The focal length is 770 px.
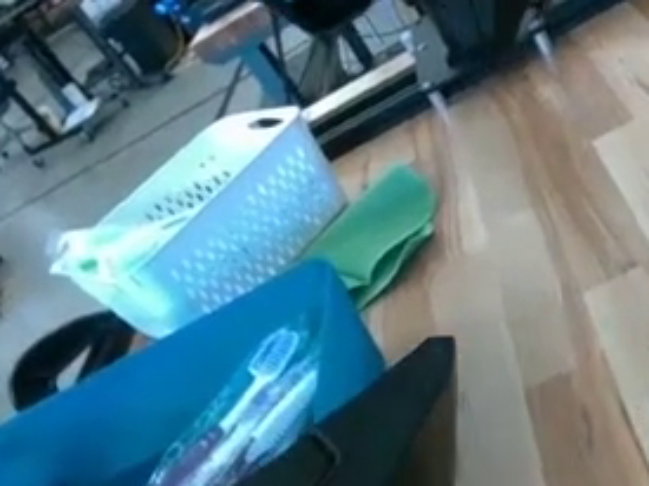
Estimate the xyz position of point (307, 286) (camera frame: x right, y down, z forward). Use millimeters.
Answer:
(-8, 25, 443)

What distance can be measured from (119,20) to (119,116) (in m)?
0.647

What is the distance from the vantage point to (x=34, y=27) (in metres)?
5.421

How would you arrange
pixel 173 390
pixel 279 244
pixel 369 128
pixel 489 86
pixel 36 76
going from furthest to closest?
pixel 36 76 → pixel 369 128 → pixel 489 86 → pixel 279 244 → pixel 173 390

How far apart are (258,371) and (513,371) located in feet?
0.470

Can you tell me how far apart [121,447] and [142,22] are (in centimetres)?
532.5

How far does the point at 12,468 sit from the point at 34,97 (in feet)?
18.050

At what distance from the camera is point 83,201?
4.897 metres

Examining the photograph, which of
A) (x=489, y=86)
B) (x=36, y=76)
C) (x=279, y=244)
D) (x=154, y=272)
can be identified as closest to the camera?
(x=154, y=272)

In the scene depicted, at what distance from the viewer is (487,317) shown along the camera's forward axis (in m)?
0.420

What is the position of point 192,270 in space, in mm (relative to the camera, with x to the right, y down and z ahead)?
(-87, 19, 557)

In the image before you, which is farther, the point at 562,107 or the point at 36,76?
the point at 36,76

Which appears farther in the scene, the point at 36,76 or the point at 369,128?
the point at 36,76

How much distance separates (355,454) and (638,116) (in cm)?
47.3

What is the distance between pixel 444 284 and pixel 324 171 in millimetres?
187

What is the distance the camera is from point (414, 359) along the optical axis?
9.7cm

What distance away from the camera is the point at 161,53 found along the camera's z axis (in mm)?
5592

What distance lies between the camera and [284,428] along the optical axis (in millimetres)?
417

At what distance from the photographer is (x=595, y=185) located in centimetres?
45.3

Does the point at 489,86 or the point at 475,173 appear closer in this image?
the point at 475,173

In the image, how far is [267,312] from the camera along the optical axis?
0.455 meters

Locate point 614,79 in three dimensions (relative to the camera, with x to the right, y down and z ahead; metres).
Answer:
(0.215, -0.124, 0.544)

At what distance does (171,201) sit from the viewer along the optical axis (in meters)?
0.699
